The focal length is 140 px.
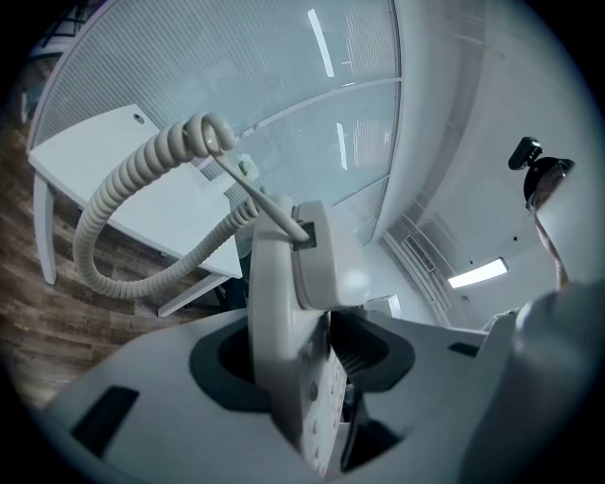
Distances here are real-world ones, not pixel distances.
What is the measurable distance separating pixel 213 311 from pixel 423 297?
13.232ft

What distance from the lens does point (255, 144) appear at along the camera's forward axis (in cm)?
71.7

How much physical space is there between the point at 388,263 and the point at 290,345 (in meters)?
3.664

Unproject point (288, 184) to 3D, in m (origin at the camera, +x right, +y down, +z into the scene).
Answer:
(-0.115, -0.429, 1.056)

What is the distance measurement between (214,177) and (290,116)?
1.876ft

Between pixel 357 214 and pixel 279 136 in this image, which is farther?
pixel 357 214

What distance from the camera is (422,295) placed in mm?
2674

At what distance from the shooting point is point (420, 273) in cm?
236.0

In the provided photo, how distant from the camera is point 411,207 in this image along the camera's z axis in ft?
8.427

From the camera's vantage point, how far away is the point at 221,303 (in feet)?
3.460

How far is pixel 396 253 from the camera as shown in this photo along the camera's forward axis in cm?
288.1

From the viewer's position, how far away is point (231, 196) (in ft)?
2.906

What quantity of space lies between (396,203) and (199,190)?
8.654ft

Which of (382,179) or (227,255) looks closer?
(227,255)

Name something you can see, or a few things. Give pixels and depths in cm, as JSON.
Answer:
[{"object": "telephone", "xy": [293, 312], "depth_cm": 5.5}]

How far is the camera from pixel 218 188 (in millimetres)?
589

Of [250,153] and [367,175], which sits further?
[367,175]

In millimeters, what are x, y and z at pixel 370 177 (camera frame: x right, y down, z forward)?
(713, -678, 1378)
